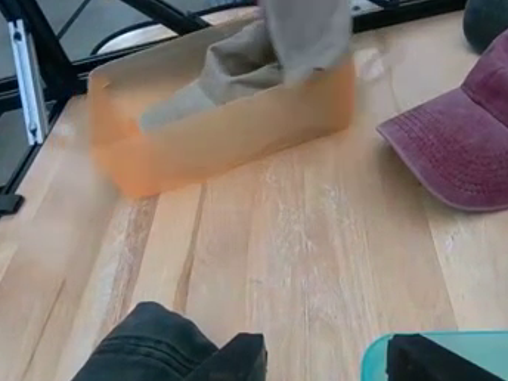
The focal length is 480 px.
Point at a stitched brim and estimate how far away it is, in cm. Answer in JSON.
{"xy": [479, 166], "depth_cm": 34.1}
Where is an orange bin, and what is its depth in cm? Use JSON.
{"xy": [154, 161], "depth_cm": 43.5}
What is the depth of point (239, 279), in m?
0.363
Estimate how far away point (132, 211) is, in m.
0.449
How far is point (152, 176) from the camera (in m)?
0.446
